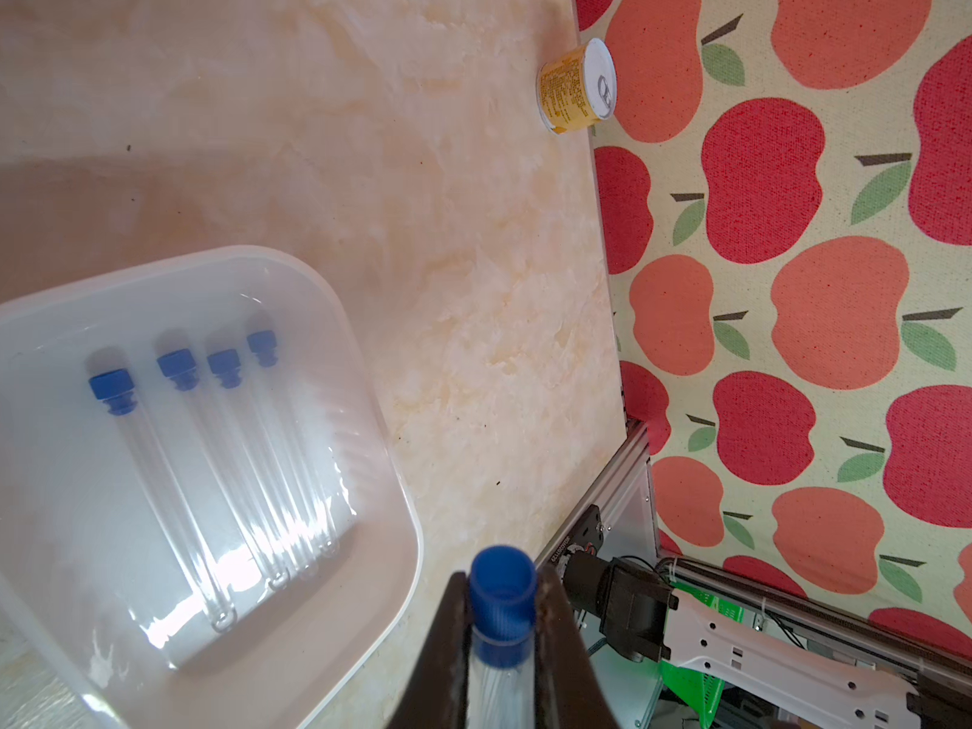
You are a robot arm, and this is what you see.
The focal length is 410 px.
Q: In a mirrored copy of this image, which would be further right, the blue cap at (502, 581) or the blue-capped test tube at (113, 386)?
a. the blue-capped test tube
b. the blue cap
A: a.
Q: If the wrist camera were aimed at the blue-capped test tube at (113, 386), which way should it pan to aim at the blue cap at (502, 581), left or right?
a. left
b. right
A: b.
